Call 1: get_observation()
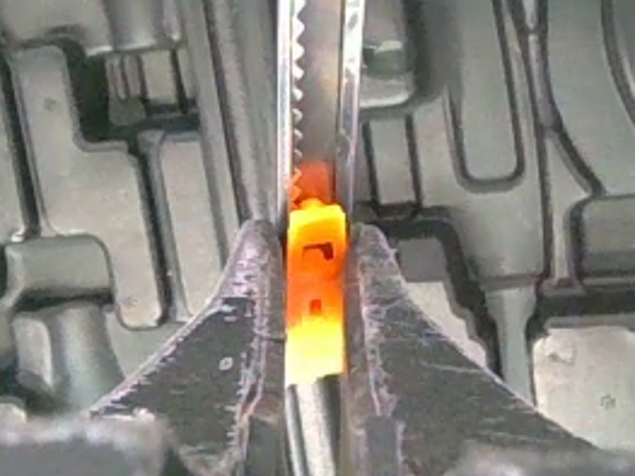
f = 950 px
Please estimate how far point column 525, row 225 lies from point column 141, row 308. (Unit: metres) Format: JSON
{"result_m": 0.105}
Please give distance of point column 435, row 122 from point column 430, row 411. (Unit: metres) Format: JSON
{"result_m": 0.170}
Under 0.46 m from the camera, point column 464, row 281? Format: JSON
{"result": true}
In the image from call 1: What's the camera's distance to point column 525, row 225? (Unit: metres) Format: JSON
{"result_m": 0.239}
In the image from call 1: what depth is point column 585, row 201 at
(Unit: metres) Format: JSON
{"result_m": 0.238}
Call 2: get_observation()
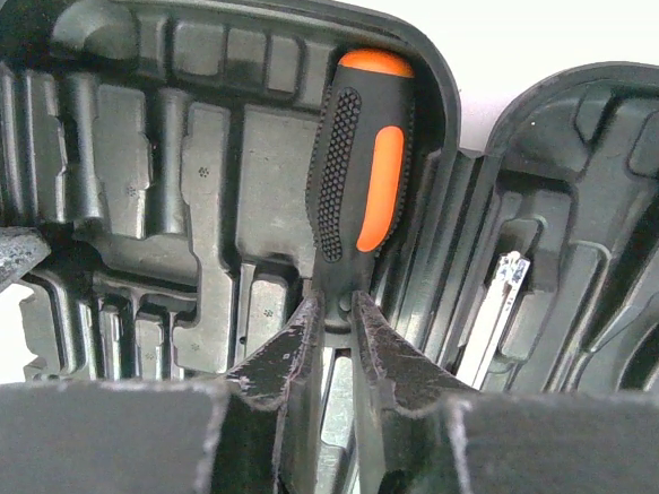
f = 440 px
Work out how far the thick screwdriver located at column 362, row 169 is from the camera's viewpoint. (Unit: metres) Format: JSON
{"result_m": 0.131}
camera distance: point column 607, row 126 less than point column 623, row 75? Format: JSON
{"result": false}
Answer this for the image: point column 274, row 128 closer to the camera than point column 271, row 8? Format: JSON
{"result": false}
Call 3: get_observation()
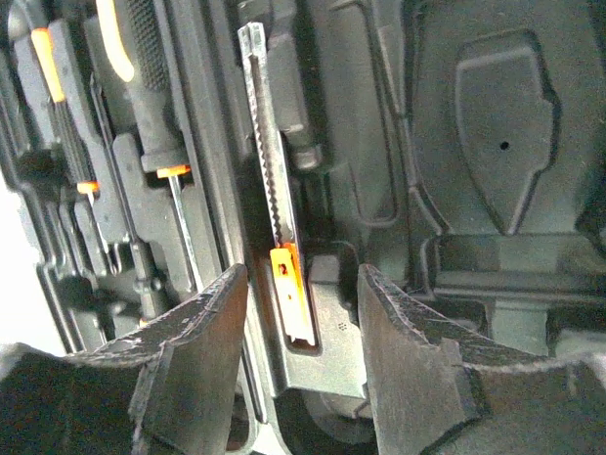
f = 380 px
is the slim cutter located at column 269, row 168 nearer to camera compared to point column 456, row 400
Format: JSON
{"result": false}
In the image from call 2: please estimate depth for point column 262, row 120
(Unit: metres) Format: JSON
{"result_m": 0.155}
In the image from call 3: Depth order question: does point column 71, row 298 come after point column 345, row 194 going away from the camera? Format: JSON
{"result": true}
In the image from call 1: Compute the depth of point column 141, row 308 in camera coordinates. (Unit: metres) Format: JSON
{"result_m": 0.261}
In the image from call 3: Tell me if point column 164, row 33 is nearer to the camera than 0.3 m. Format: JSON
{"result": true}
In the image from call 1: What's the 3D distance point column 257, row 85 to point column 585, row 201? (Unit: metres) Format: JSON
{"result_m": 0.088}
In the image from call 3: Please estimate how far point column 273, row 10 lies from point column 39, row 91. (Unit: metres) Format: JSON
{"result_m": 0.143}
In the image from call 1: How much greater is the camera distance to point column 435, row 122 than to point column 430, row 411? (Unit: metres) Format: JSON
{"result_m": 0.162}
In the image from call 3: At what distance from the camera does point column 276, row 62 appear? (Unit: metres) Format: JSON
{"result_m": 0.121}
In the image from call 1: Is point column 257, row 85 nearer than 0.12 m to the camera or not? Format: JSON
{"result": false}
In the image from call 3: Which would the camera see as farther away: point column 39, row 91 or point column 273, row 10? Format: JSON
{"result": "point column 39, row 91"}
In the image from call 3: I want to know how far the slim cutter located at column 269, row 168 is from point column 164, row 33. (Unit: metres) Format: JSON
{"result_m": 0.064}
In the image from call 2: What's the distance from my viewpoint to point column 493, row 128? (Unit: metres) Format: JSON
{"result_m": 0.140}
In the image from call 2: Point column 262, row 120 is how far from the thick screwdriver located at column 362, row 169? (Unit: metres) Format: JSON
{"result_m": 0.046}
